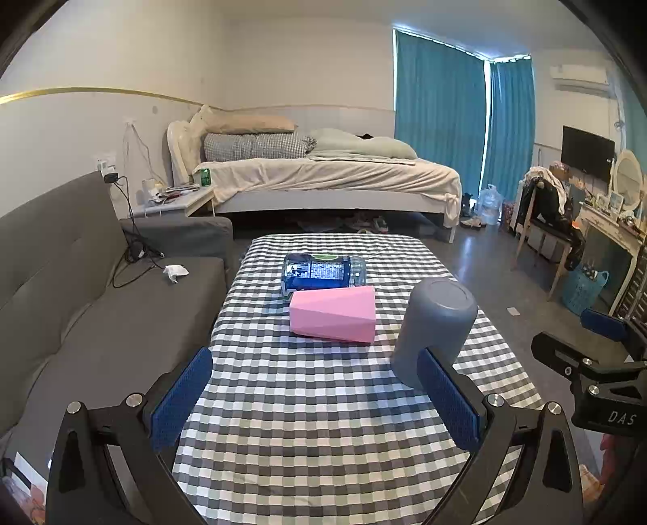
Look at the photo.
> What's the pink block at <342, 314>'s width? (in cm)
roughly 5.7 cm
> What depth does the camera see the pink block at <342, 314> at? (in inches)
Estimated at 10.4 in.
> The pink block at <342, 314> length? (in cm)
Approximately 9.5 cm.
